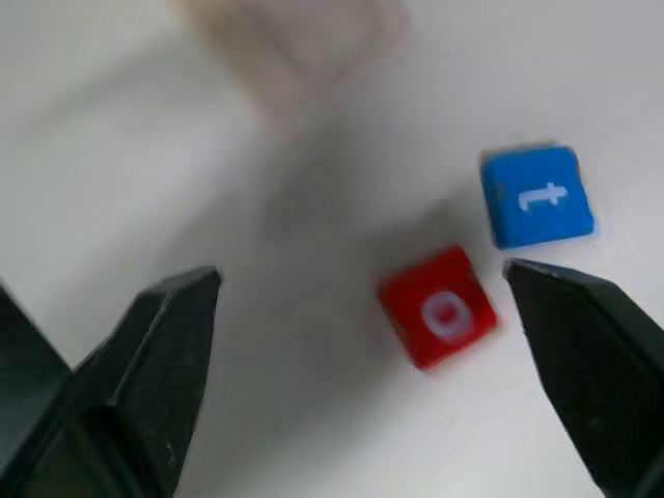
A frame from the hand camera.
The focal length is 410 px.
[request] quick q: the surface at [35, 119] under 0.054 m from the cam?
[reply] No
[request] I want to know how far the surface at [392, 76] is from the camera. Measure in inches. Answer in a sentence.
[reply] From the lens, the surface at [392, 76] is about 6 in away.
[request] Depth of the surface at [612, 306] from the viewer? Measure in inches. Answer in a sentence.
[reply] From where the picture was taken, the surface at [612, 306] is about 3 in away.
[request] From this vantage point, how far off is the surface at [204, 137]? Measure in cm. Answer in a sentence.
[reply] The camera is separated from the surface at [204, 137] by 14 cm.
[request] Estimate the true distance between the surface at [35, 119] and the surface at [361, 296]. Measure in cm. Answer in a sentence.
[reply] The surface at [361, 296] lies at a distance from the surface at [35, 119] of about 12 cm.
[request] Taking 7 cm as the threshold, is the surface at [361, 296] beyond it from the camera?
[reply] Yes
